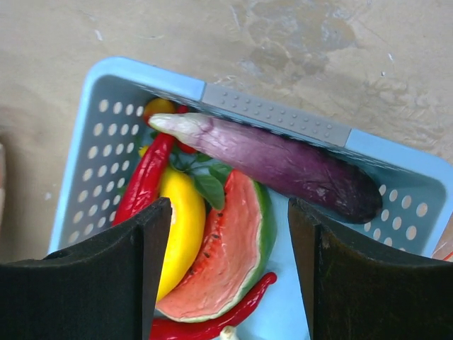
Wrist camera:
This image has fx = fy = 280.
(1) Which way must you shift to be aligned with the basket @ x=413, y=212: left or right?
Solution: right
(2) Give the depth of the food @ x=294, y=168 relative to the camera. (Unit: centimeters)
Solution: 19.0
(3) What's the distance from the claw tips to the watermelon slice @ x=231, y=258 (centimeters)?
Solution: 7.7
(4) How should I move, left or right, to get my gripper in line with the food @ x=294, y=168?
Solution: right
